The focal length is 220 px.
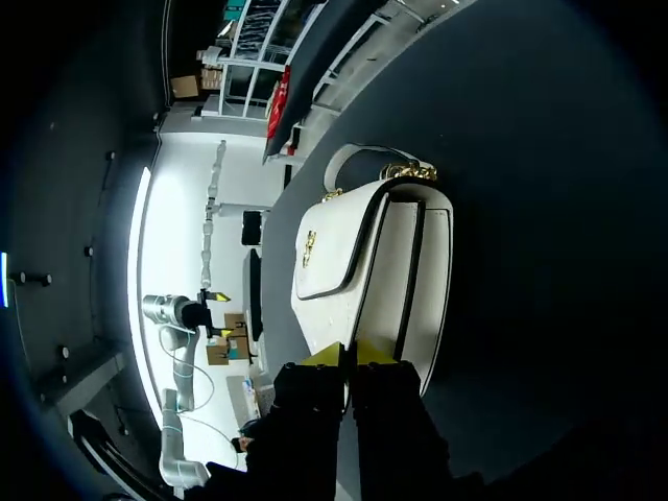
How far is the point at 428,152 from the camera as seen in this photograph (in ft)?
0.520

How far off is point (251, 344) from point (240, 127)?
334.8 centimetres

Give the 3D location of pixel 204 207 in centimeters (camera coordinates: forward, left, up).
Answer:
(261.7, 202.9, 73.8)

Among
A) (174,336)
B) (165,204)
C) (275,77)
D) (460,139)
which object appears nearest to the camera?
(460,139)

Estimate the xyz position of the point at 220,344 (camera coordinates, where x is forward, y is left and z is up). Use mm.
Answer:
(2248, 1542, -1059)

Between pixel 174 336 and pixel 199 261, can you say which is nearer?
pixel 174 336

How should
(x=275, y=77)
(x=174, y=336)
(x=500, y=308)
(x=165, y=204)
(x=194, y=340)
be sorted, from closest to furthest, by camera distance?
(x=500, y=308) → (x=174, y=336) → (x=194, y=340) → (x=165, y=204) → (x=275, y=77)

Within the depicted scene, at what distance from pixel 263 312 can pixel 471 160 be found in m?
0.946

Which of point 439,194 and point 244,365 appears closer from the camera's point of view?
point 439,194

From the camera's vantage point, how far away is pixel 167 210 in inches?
91.36

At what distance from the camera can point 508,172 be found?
10.0cm

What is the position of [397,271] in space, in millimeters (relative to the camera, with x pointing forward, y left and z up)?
(123, -29, -7)

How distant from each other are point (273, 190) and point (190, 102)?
7.954ft

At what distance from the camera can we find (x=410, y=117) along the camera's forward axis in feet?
0.568

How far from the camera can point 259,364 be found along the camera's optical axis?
2.438m

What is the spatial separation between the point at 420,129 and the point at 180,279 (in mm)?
3202

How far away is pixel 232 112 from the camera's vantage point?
2.713m

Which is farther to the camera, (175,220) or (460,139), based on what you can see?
(175,220)

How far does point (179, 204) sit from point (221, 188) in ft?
2.366

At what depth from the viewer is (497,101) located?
0.095 m

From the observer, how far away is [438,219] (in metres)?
0.123

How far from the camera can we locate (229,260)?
2.749 m

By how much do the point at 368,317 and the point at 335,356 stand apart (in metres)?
0.034
